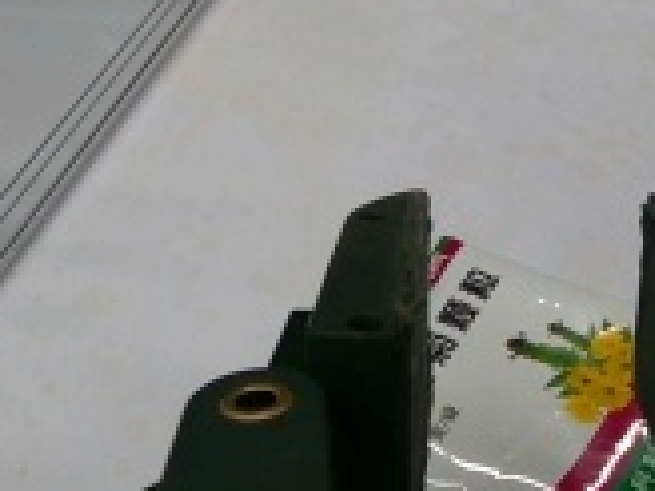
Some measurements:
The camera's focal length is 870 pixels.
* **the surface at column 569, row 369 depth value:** 17 cm.
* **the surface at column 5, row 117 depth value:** 25 cm.
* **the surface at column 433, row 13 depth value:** 26 cm.
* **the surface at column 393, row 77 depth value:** 25 cm.
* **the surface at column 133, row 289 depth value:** 21 cm.
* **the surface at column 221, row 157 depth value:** 23 cm.
